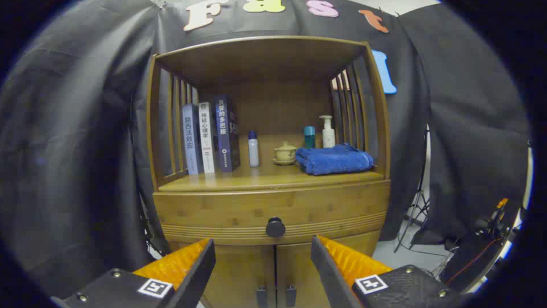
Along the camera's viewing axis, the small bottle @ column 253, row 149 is 0.62 m out.
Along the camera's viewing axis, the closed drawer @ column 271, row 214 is 0.36 m out.
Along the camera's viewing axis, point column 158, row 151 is 0.38 m out.
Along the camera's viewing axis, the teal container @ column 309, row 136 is 0.63 m out.
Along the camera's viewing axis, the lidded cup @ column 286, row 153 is 0.61 m out.
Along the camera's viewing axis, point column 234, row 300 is 0.39 m out.
